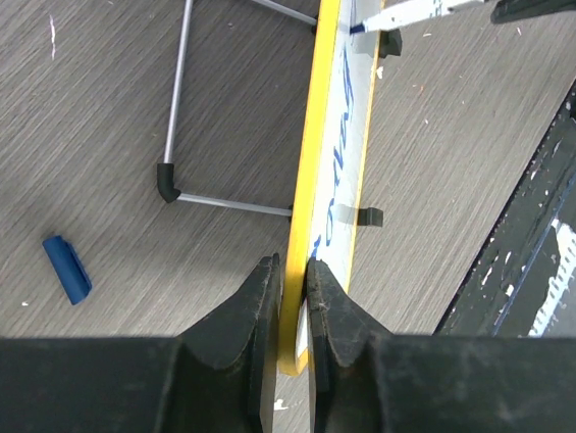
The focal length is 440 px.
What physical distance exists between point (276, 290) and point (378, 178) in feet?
0.848

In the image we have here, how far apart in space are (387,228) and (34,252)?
0.262m

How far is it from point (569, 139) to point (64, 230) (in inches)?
19.68

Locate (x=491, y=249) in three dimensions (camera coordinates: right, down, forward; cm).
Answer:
(20.2, 3.3, 43.0)

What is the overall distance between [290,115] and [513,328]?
31.8 cm

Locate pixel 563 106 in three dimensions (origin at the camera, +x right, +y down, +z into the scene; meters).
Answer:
(0.301, -0.120, 0.471)

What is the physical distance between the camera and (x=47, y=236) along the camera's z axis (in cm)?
26.7

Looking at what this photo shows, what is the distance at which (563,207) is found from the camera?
473mm

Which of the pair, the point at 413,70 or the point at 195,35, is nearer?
the point at 195,35

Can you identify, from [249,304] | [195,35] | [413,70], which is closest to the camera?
[249,304]

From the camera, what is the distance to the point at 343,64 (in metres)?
0.154

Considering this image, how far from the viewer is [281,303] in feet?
0.428

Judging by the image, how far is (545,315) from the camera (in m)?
0.465

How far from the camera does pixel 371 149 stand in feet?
1.198

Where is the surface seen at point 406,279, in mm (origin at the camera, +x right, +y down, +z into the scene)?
(104, 55, 386)

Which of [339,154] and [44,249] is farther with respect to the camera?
[44,249]

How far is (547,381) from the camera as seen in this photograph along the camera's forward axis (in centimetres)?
3.2

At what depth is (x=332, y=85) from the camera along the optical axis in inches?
5.34

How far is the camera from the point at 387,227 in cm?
37.6

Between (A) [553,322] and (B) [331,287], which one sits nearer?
(B) [331,287]

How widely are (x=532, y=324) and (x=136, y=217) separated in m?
0.411

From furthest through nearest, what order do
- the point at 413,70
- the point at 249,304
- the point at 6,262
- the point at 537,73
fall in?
the point at 537,73, the point at 413,70, the point at 6,262, the point at 249,304

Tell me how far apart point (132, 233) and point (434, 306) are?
27.2 centimetres
